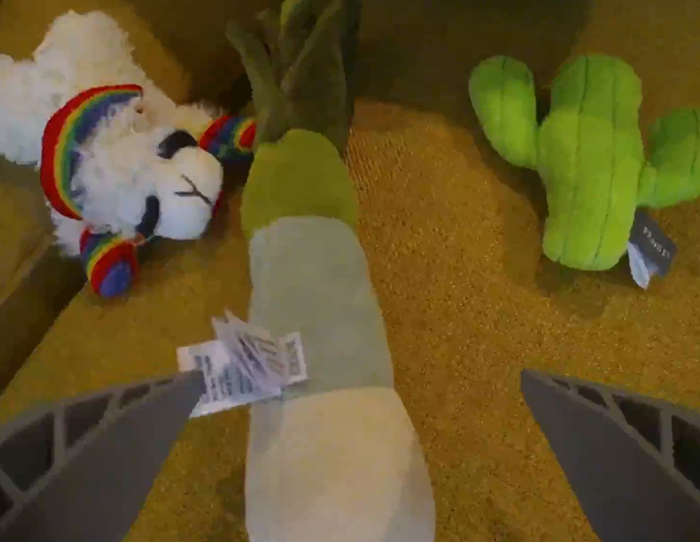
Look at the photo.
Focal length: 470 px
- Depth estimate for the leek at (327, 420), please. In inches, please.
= 4.8
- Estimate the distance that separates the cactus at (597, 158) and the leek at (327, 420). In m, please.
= 0.134
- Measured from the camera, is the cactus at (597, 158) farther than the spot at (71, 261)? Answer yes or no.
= no
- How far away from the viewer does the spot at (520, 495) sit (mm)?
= 154
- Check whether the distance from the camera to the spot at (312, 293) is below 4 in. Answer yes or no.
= no
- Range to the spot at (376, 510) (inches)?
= 4.4
